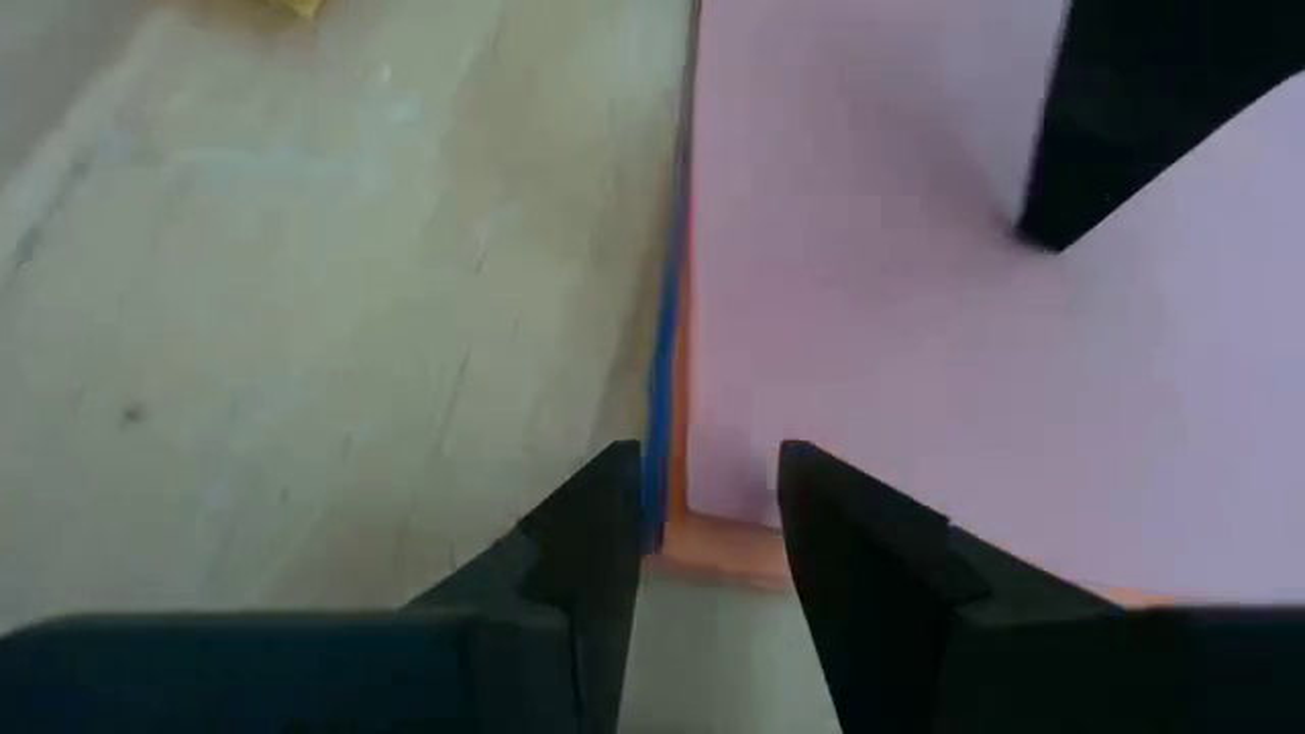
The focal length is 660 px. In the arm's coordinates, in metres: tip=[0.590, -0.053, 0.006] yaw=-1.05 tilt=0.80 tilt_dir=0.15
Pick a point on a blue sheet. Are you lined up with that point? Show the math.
Blue sheet: pixel (663, 388)
Spot straight below the gripper: (691, 491)
Error right in the image ≈ -0.006 m
Error up in the image ≈ 0.018 m
Image right, in the arm's axes = (cos(yaw), sin(yaw)) = (cos(-1.05), sin(-1.05)) = (0.498, -0.867)
Image up, in the arm's axes = (-sin(yaw), cos(yaw)) = (0.867, 0.498)
Move = error right · image right + error up · image up = -0.006 · (0.498, -0.867) + 0.018 · (0.867, 0.498) = (0.013, 0.014) m
Goal = tip + move = (0.590, -0.053) + (0.013, 0.014) = (0.603, -0.039) m
Length of the move = √(0.013² + 0.014²) = 0.019 m
Lined up (within 0.02 m)? 0.019 < 0.02, so yes
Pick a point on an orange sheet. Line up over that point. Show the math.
Orange sheet: pixel (718, 545)
Spot straight below the gripper: (691, 491)
Error right in the image ≈ 0.006 m
Error up in the image ≈ -0.009 m
Image right, in the arm's axes = (cos(yaw), sin(yaw)) = (cos(-1.05), sin(-1.05)) = (0.498, -0.867)
Image up, in the arm's axes = (-sin(yaw), cos(yaw)) = (0.867, 0.498)
Move = error right · image right + error up · image up = 0.006 · (0.498, -0.867) + (-0.009) · (0.867, 0.498) = (-0.005, -0.010) m
Goal = tip + move = (0.590, -0.053) + (-0.005, -0.010) = (0.585, -0.063) m
Length of the move = √((-0.005)² + (-0.010)²) = 0.011 m
Already lined up (within 0.02 m)? 0.011 < 0.02, so yes
